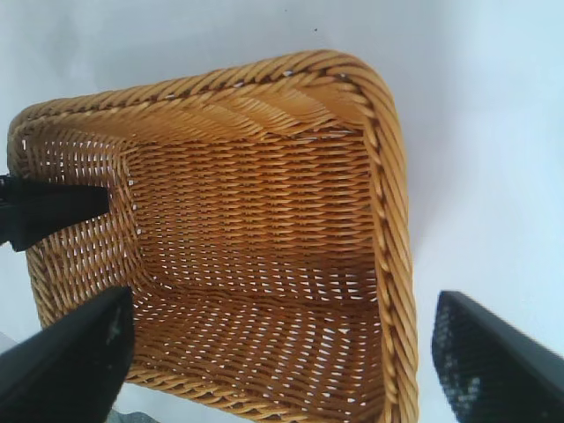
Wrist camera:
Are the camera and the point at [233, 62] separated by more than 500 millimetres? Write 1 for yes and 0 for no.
0
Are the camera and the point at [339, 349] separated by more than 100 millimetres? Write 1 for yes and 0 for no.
1
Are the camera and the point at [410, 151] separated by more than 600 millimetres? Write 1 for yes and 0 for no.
0
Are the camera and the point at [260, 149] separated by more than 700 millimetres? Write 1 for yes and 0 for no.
0
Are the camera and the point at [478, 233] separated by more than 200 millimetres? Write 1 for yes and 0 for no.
1
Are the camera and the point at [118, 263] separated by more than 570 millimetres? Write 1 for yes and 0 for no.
0
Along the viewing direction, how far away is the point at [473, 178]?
About 255 millimetres.
